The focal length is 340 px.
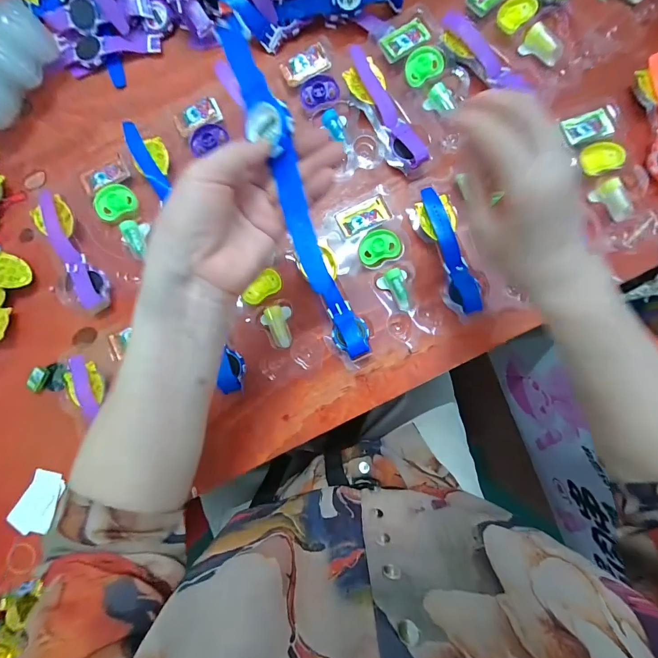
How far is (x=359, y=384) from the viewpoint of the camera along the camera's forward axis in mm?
376

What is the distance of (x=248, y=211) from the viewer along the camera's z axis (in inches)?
9.72

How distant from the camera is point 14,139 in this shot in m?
0.408

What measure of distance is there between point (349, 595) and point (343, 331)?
0.219 meters

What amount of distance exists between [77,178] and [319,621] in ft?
1.667

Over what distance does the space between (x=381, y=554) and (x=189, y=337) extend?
21.1 centimetres

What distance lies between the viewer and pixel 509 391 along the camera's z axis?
0.670m

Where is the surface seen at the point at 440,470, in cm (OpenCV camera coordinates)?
(15.5, 19.7, 46.6)

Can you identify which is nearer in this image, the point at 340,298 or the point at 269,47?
the point at 340,298

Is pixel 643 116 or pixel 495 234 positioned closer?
pixel 495 234

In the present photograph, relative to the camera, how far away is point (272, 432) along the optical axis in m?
0.373

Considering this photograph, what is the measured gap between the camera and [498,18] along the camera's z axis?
400 millimetres

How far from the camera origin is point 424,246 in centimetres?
37.4

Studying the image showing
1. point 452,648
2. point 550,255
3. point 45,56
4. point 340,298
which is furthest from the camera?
point 45,56

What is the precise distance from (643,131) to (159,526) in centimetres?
63.1

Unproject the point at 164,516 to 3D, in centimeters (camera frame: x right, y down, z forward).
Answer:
(-12.8, 14.6, 26.2)

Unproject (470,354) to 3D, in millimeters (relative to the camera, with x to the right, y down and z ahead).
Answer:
(157, 29, 373)

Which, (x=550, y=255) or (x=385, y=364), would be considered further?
(x=385, y=364)

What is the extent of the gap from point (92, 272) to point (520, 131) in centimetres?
42.6

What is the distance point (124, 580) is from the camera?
208 mm

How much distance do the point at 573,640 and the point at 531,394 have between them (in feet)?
1.551

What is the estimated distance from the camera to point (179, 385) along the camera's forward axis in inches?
8.92

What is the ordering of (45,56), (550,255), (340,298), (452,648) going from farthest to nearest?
(45,56)
(340,298)
(550,255)
(452,648)
